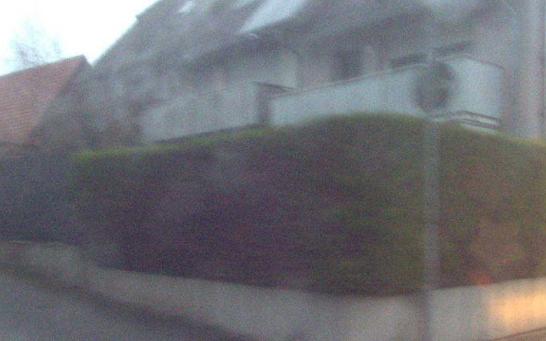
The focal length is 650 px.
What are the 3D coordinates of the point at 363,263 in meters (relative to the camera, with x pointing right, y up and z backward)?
(1.01, -1.01, -7.43)

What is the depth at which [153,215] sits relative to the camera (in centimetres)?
1025

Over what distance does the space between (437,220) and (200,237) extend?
337 centimetres

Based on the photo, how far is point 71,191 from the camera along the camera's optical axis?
12101 mm

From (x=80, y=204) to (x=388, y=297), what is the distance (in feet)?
21.4

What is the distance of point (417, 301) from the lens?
25.5ft

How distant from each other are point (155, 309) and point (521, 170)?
5729mm

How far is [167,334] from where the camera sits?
8358 mm

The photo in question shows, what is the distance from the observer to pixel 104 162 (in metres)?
11.2

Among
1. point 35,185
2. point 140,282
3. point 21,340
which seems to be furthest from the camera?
point 35,185

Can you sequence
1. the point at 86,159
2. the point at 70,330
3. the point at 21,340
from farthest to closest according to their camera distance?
the point at 86,159 → the point at 70,330 → the point at 21,340

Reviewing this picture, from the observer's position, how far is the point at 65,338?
7.64 metres

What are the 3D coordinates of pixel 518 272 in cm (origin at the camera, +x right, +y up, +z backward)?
(351, -143, -963)

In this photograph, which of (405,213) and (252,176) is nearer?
(405,213)

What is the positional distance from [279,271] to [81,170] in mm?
5083

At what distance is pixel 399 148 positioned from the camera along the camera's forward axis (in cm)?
752

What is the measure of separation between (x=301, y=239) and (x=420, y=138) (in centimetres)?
179

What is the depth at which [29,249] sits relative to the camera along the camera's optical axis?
13746mm

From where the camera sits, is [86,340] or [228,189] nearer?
[86,340]

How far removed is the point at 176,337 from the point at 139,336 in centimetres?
49

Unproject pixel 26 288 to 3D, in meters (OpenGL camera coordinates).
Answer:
(-4.42, -2.03, -11.21)

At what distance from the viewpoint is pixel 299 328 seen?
8086 millimetres
